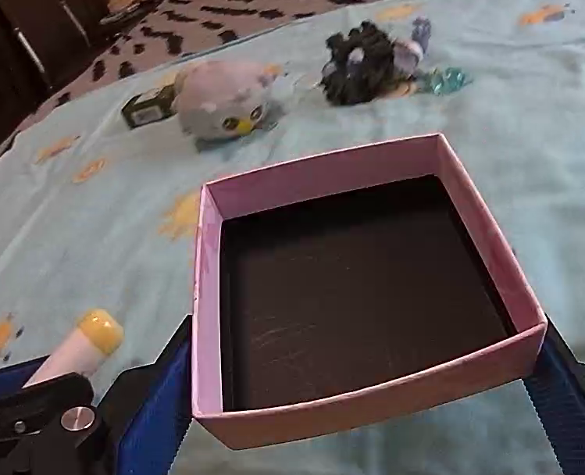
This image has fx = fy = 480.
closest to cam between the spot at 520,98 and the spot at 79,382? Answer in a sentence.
It looks like the spot at 79,382 is nearer.
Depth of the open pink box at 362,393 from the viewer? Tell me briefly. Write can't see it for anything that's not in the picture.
8.9 cm from the camera.
